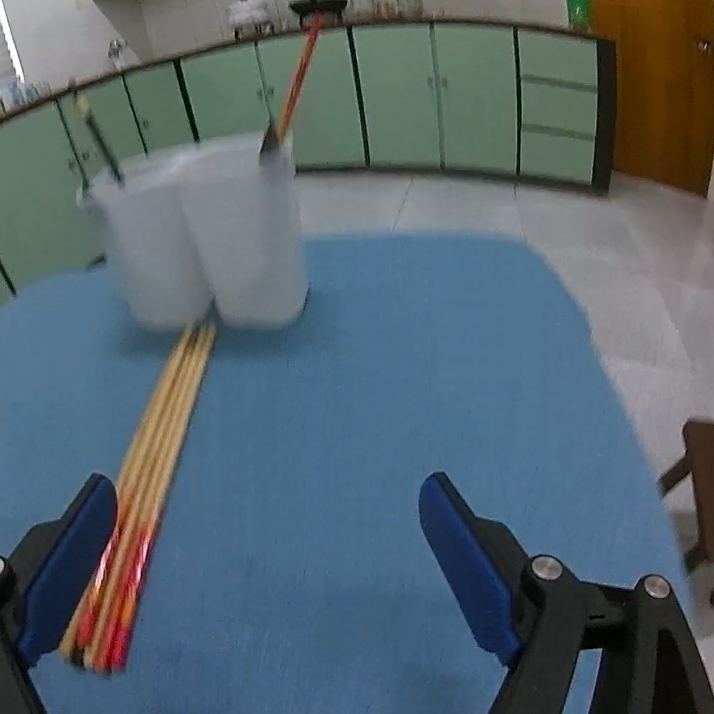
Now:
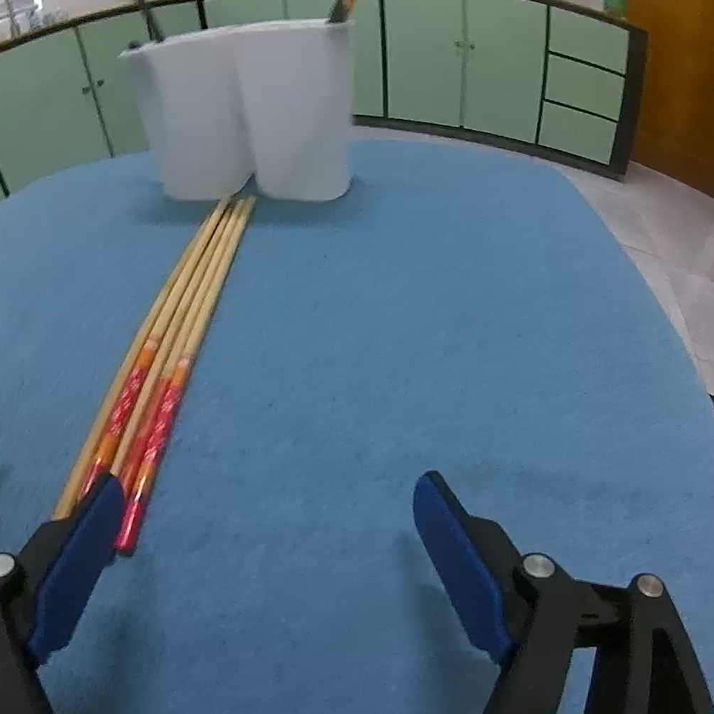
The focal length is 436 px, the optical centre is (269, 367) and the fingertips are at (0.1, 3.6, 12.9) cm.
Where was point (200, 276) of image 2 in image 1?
[167, 419]
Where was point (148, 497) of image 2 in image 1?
[134, 626]
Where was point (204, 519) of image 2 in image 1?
[187, 639]
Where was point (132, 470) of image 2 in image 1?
[118, 606]
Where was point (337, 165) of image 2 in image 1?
[291, 283]
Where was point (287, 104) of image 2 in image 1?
[233, 240]
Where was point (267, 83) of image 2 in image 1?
[211, 223]
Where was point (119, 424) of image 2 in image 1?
[106, 571]
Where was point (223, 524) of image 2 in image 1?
[204, 644]
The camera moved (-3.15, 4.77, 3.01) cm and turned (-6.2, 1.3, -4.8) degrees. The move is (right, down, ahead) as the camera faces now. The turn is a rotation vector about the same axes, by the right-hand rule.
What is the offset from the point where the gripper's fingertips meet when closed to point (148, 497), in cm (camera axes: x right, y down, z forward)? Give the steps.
Match in image 1: (134, 626)
Lens distortion: too large to triangulate
Depth by eye: about 14.6 cm
Right of the camera: about -4.3 cm
Down from the camera: about 4.6 cm
Offset = (right, down, depth) - fingertips = (-4.3, 4.6, 14.6) - (0.1, 3.6, 12.9) = (-4.4, 1.0, 1.7) cm
If I closed now, would that point be between the fingertips? maybe
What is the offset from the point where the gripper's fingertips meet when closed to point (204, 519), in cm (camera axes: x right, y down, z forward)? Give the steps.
Match in image 1: (187, 639)
Lens distortion: too large to triangulate
Depth by eye: about 14.1 cm
Right of the camera: about -2.2 cm
Down from the camera: about 5.2 cm
Offset = (right, down, depth) - fingertips = (-2.2, 5.2, 14.1) - (0.1, 3.6, 12.9) = (-2.3, 1.6, 1.2) cm
If I closed now, would that point be between the fingertips? maybe
